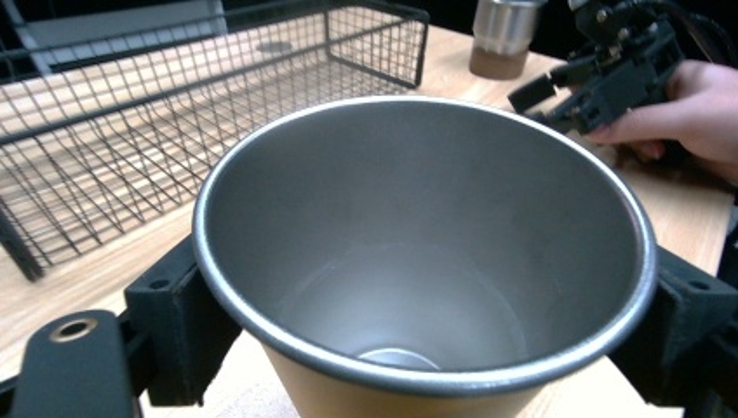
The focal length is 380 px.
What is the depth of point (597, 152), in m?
0.334
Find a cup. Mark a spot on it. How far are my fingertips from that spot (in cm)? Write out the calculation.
Where the fingertips would meet: pixel (401, 234), depth ≈ 11.4 cm
Cup: pixel (505, 18), depth ≈ 40.8 cm
Forward = object depth − fingertip depth = 40.8 − 11.4 = 29.4 cm
Right of the fingertips ≈ 13.9 cm
Down from the fingertips ≈ -21.5 cm
Distance = √(forward² + right² + down²) = √(29.4² + 13.9² + (-21.5)²) = 39.0 cm
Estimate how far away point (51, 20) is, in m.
1.364
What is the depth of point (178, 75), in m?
0.427
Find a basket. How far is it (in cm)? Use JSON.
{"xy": [145, 100], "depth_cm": 20.6}
